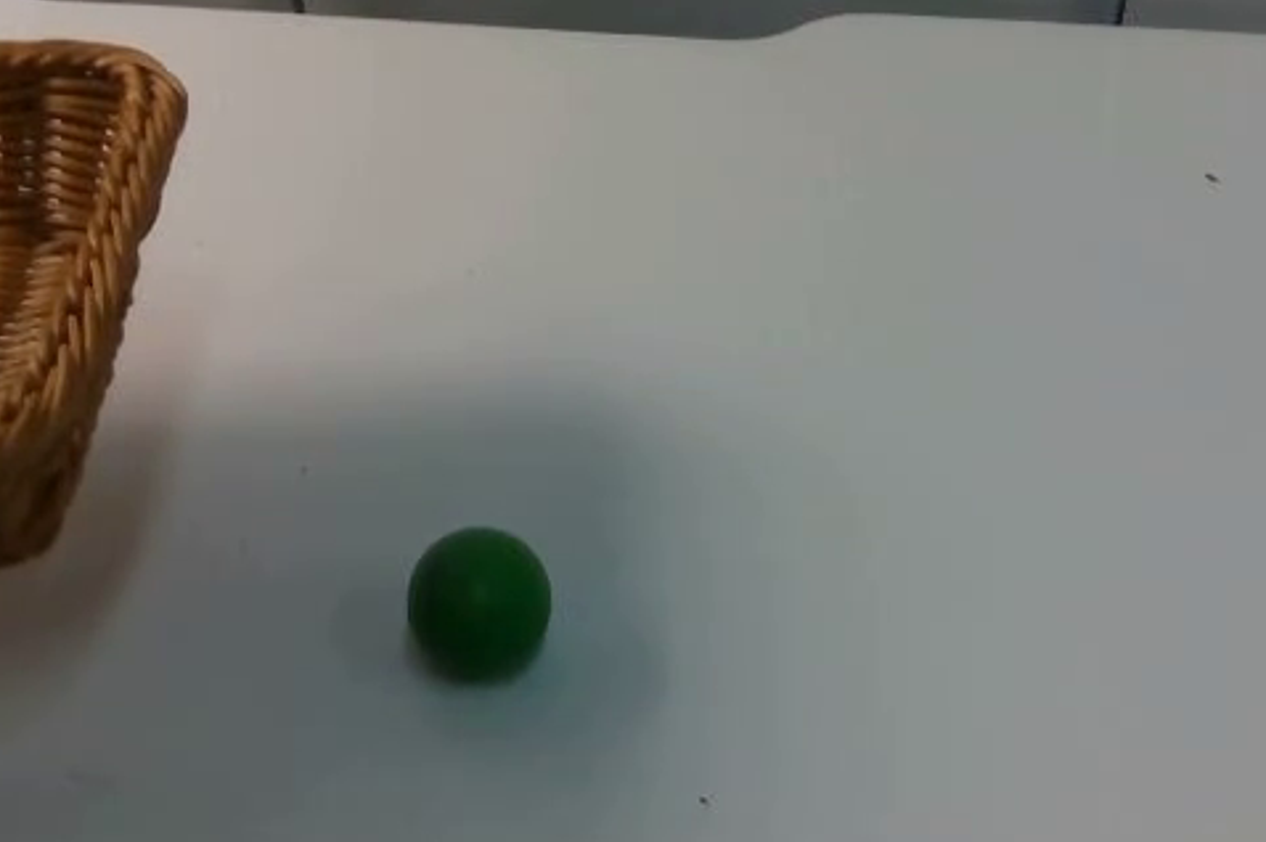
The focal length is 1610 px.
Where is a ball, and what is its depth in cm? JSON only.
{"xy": [478, 605], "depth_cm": 47.1}
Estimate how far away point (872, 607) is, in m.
0.515
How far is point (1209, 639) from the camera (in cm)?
50.5
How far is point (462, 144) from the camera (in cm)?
69.6
